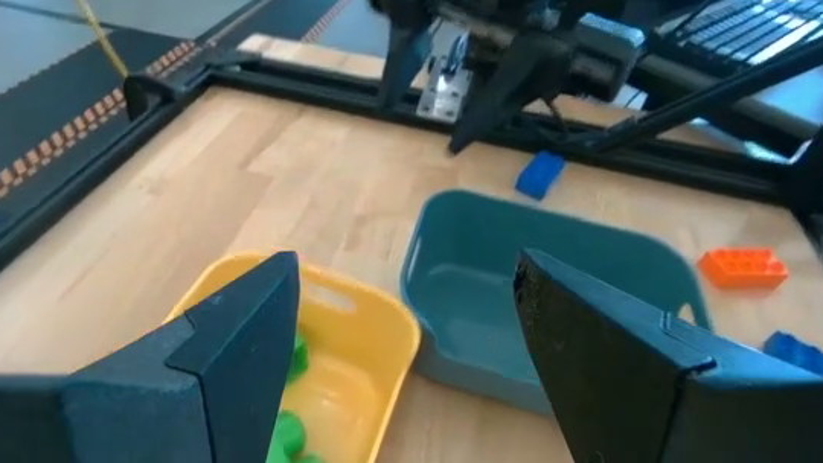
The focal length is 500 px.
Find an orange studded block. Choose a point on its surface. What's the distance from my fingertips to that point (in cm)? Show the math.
Where the fingertips would meet: pixel (406, 279), depth ≈ 11.0 cm
Orange studded block: pixel (738, 267), depth ≈ 45.5 cm
Forward = object depth - fingertip depth = 45.5 - 11.0 = 34.5 cm
Right of the fingertips ≈ 34.2 cm
Down from the fingertips ≈ 5.0 cm
Distance = √(forward² + right² + down²) = √(34.5² + 34.2² + 5.0²) = 48.8 cm
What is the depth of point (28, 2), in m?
2.977
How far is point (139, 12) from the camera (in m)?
3.005
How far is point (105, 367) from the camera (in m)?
0.059
